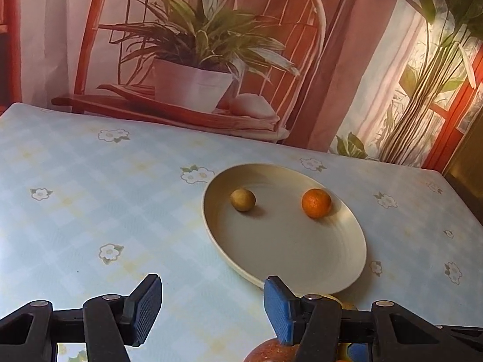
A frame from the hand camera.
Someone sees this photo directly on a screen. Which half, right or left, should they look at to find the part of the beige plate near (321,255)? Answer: right
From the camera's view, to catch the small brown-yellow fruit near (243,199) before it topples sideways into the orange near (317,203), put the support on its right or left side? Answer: right
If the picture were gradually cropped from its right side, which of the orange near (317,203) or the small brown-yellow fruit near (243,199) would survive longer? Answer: the small brown-yellow fruit
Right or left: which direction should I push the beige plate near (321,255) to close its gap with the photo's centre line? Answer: left
